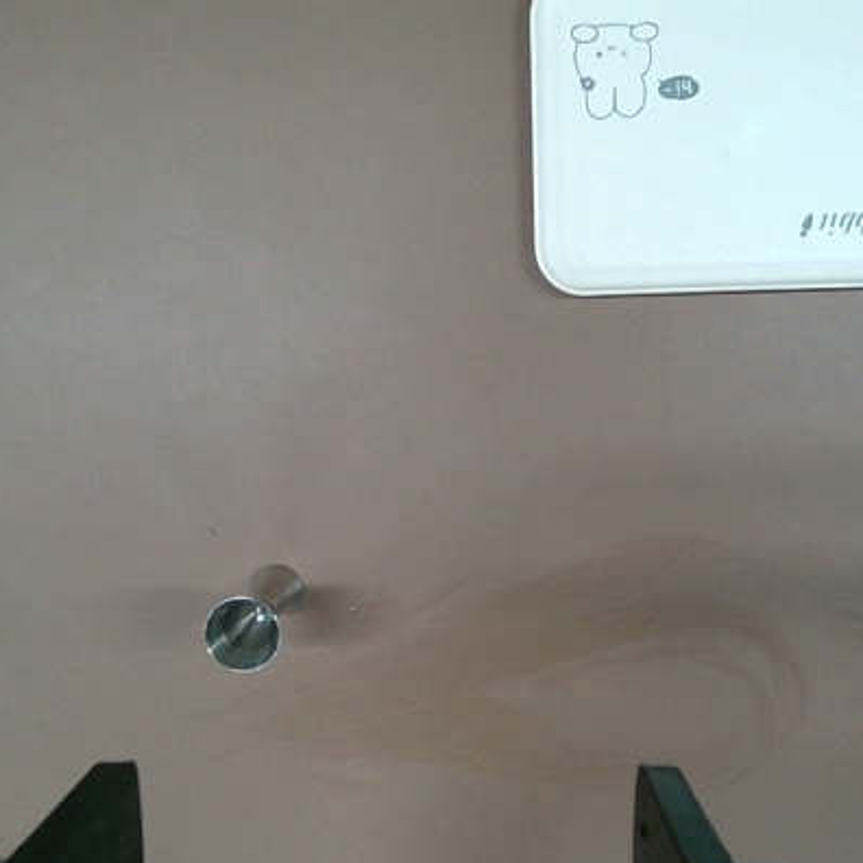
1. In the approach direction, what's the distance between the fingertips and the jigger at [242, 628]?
36.3 centimetres
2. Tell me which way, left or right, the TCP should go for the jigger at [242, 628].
left
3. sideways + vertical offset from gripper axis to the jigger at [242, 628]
11.4 centimetres to the left, 5.2 centimetres down
